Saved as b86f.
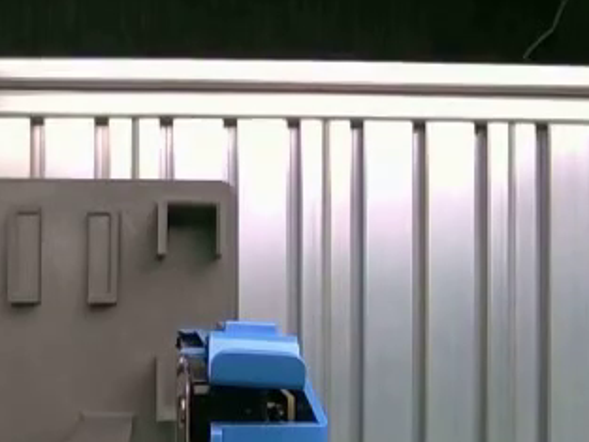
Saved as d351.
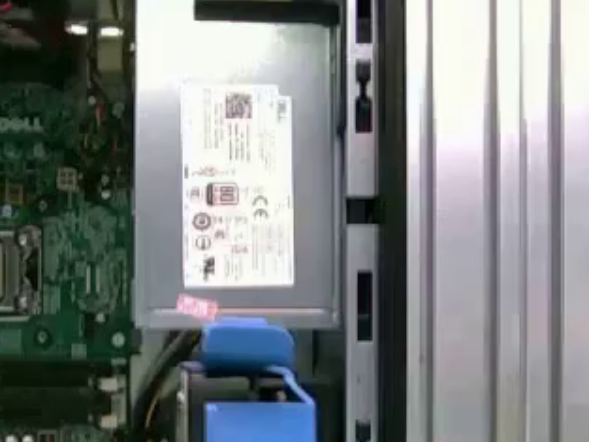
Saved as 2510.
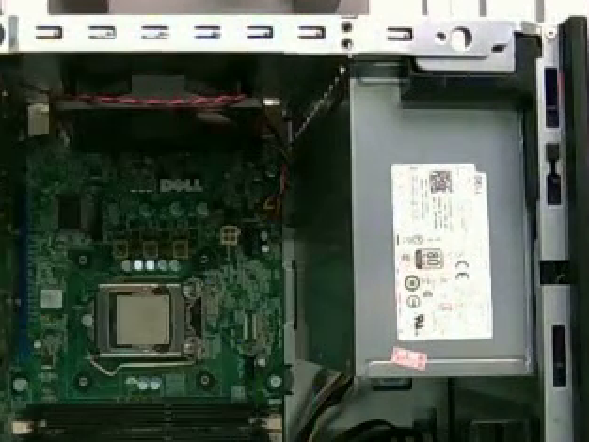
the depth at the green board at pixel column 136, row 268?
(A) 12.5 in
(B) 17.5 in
(B)
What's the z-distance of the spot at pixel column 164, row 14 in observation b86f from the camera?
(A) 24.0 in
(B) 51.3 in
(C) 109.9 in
(B)
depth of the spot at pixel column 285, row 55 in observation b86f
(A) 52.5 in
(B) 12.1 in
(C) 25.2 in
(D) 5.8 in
(A)
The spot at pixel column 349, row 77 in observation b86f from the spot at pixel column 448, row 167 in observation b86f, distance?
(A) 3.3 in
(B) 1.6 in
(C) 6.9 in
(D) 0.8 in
(A)
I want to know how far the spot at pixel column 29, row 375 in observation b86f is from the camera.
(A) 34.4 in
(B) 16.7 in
(B)
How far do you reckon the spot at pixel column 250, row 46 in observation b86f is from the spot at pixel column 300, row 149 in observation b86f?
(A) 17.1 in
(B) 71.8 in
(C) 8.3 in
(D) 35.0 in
(D)
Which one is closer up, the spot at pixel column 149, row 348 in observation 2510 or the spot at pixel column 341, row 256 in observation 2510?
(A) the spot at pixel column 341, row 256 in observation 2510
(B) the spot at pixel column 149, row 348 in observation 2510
(A)
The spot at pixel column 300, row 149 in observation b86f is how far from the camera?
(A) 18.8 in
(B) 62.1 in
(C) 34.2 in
(A)
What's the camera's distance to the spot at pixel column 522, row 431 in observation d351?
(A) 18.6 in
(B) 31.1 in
(A)
